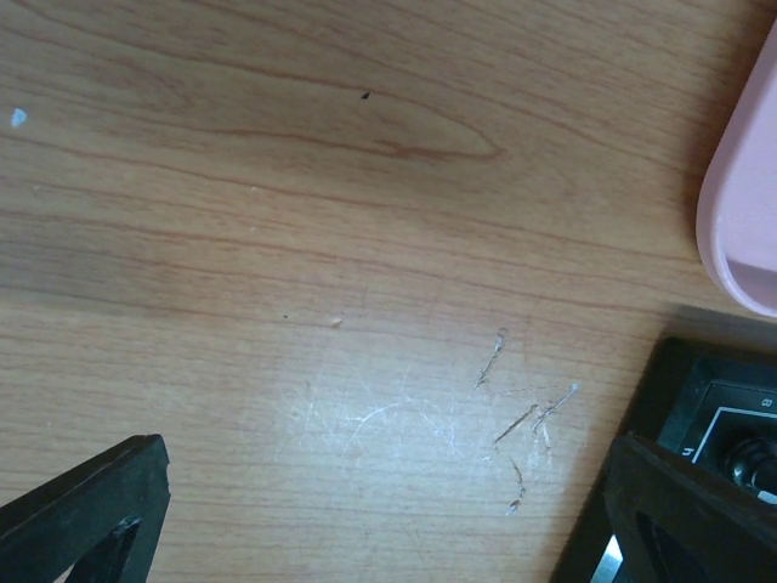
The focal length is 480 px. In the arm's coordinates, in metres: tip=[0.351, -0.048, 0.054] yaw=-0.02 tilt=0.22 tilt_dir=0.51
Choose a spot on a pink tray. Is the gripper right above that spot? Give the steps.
Pink tray: pixel (737, 201)
Going straight down, the gripper lands at: (359, 370)
Error right in the image: about 0.108 m
Error up in the image: about 0.045 m
Image right, in the arm's axes = (cos(yaw), sin(yaw)) = (cos(-0.02), sin(-0.02)) = (1.000, -0.020)
Image up, in the arm's axes = (-sin(yaw), cos(yaw)) = (0.020, 1.000)
Move = error right * image right + error up * image up = 0.108 * (1.000, -0.020) + 0.045 * (0.020, 1.000) = (0.109, 0.043) m
New position = tip + move = (0.351, -0.048) + (0.109, 0.043) = (0.460, -0.005) m
Distance to move = sqrt(0.109^2 + 0.043^2) = 0.117 m
Lined up (within 0.02 m)? 0.117 >= 0.02, so no
